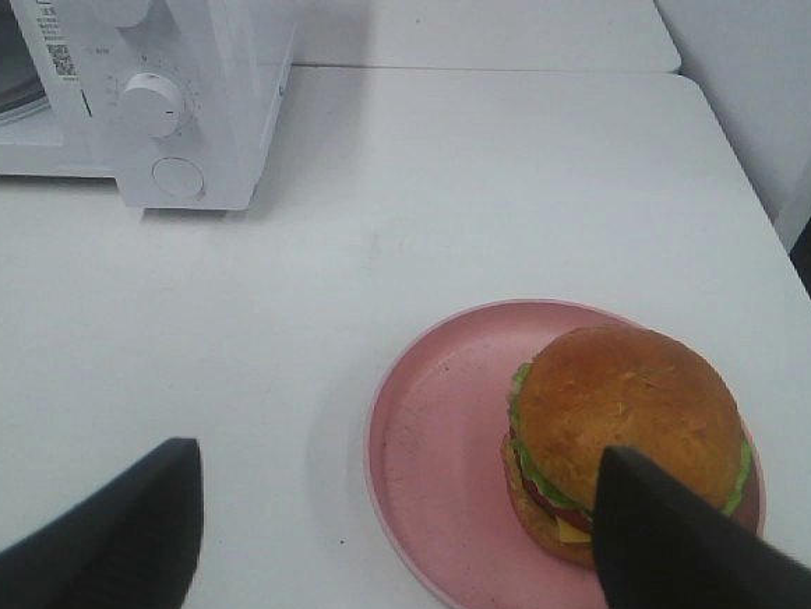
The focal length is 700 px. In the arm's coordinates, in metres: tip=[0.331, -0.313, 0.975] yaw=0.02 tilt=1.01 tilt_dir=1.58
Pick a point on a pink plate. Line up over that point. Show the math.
Pink plate: pixel (434, 471)
Spot straight below the gripper: below the image
Gap right in the image ~ 0.027 m
Gap up in the image ~ 0.113 m
Image right, in the arm's axes = (cos(yaw), sin(yaw)) = (cos(0.02), sin(0.02)) = (1.000, 0.020)
Image up, in the arm's axes = (-sin(yaw), cos(yaw)) = (-0.020, 1.000)
Move = gap right * image right + gap up * image up = 0.027 * (1.000, 0.020) + 0.113 * (-0.020, 1.000) = (0.025, 0.114) m
Goal = tip + move = (0.331, -0.313) + (0.025, 0.114) = (0.356, -0.199) m
Length of the move = sqrt(0.025**2 + 0.114**2) = 0.117 m
Lined up to begin with (within 0.02 m)? 0.117 >= 0.02, so no
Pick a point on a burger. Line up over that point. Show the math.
Burger: pixel (607, 384)
Spot straight below the gripper: below the image
Gap right in the image ~ 0.091 m
Gap up in the image ~ 0.102 m
Image right, in the arm's axes = (cos(yaw), sin(yaw)) = (cos(0.02), sin(0.02)) = (1.000, 0.020)
Image up, in the arm's axes = (-sin(yaw), cos(yaw)) = (-0.020, 1.000)
Move = gap right * image right + gap up * image up = 0.091 * (1.000, 0.020) + 0.102 * (-0.020, 1.000) = (0.089, 0.104) m
Goal = tip + move = (0.331, -0.313) + (0.089, 0.104) = (0.420, -0.209) m
Length of the move = sqrt(0.089**2 + 0.104**2) = 0.137 m
Lined up to begin with (within 0.02 m)? 0.137 >= 0.02, so no
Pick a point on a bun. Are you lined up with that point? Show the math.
Bun: pixel (539, 524)
Spot straight below the gripper: below the image
Gap right in the image ~ 0.074 m
Gap up in the image ~ 0.074 m
Image right, in the arm's axes = (cos(yaw), sin(yaw)) = (cos(0.02), sin(0.02)) = (1.000, 0.020)
Image up, in the arm's axes = (-sin(yaw), cos(yaw)) = (-0.020, 1.000)
Move = gap right * image right + gap up * image up = 0.074 * (1.000, 0.020) + 0.074 * (-0.020, 1.000) = (0.073, 0.075) m
Goal = tip + move = (0.331, -0.313) + (0.073, 0.075) = (0.404, -0.238) m
Length of the move = sqrt(0.073**2 + 0.075**2) = 0.105 m
Lined up (within 0.02 m)? 0.105 >= 0.02, so no
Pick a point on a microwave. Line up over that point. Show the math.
Microwave: pixel (155, 97)
Spot straight below the gripper: below the image
Gap right in the image ~ -0.144 m
Gap up in the image ~ 0.323 m
Image right, in the arm's axes = (cos(yaw), sin(yaw)) = (cos(0.02), sin(0.02)) = (1.000, 0.020)
Image up, in the arm's axes = (-sin(yaw), cos(yaw)) = (-0.020, 1.000)
Move = gap right * image right + gap up * image up = -0.144 * (1.000, 0.020) + 0.323 * (-0.020, 1.000) = (-0.150, 0.320) m
Goal = tip + move = (0.331, -0.313) + (-0.150, 0.320) = (0.181, 0.007) m
Length of the move = sqrt((-0.150)**2 + 0.320**2) = 0.353 m
Lined up to begin with (within 0.02 m)? 0.353 >= 0.02, so no
